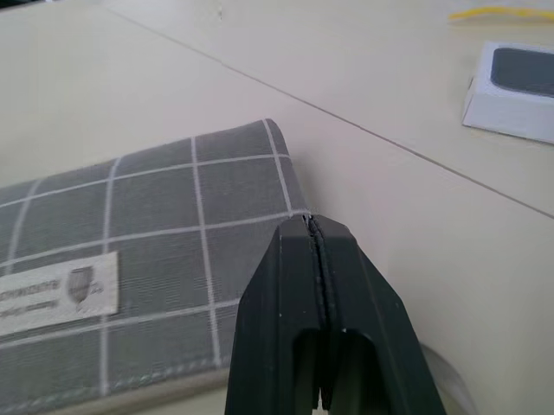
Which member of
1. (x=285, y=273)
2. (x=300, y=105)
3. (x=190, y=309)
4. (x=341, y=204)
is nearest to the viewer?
(x=285, y=273)

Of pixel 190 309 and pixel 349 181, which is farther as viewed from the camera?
pixel 349 181

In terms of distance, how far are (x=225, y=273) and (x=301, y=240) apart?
0.220 ft

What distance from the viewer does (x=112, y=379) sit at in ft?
0.380

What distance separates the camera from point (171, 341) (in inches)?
4.80

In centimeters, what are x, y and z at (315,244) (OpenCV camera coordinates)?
(0.9, 0.8, 7.7)

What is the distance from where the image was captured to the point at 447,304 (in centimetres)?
14.0

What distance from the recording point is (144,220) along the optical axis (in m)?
0.152

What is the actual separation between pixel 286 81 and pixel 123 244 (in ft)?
0.666

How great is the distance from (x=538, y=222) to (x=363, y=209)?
86 mm

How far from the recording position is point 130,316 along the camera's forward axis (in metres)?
0.127

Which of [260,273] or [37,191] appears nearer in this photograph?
[260,273]

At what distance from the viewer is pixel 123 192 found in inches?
6.42

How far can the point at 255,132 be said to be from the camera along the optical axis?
0.605 feet

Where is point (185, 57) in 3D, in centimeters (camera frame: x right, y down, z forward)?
(-8.7, -14.9, 33.6)

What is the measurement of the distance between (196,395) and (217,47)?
12.83 inches

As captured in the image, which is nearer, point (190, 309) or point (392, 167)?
point (190, 309)

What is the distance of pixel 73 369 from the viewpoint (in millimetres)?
117

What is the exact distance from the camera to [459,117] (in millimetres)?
235

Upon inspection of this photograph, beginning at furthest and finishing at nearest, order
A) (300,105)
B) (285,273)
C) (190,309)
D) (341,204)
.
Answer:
(300,105) → (341,204) → (190,309) → (285,273)

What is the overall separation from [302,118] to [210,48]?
16.7 centimetres

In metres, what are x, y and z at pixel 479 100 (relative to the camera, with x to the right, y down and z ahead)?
(0.135, -0.070, 0.221)
